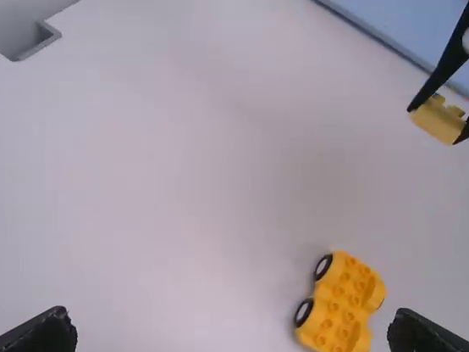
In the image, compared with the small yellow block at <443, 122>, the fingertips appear lower.
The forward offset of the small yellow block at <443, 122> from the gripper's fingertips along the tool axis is 0.153m.
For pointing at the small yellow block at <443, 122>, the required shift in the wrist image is up.
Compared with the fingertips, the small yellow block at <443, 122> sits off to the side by 0.144m right.
